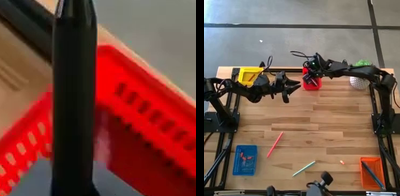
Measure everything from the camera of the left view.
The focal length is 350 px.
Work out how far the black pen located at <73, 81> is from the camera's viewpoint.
71 millimetres
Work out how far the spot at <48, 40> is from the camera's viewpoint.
217 millimetres
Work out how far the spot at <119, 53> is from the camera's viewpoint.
167 millimetres
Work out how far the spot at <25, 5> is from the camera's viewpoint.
220 millimetres
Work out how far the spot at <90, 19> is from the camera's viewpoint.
71 millimetres
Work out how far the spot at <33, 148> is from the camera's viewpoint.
164 millimetres
